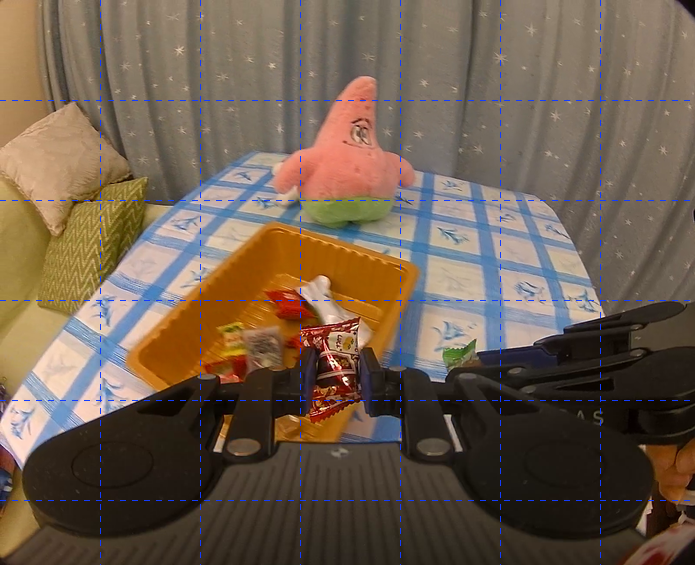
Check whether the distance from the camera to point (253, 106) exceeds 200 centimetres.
nope
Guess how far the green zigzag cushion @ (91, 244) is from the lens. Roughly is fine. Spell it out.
seventy-three centimetres
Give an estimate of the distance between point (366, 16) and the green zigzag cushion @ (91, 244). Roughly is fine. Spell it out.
ninety-five centimetres
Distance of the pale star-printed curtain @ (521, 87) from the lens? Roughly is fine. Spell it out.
fifty-nine centimetres
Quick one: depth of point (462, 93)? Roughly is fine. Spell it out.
sixty centimetres
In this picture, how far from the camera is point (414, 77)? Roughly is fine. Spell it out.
sixty-one centimetres
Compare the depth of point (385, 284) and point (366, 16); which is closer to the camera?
point (385, 284)
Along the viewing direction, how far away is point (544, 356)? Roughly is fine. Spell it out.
sixteen centimetres
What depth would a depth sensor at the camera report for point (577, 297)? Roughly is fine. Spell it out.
forty-two centimetres
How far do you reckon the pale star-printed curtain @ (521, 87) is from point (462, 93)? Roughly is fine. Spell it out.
seventeen centimetres
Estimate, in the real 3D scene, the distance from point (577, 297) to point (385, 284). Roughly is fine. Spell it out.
thirty-three centimetres
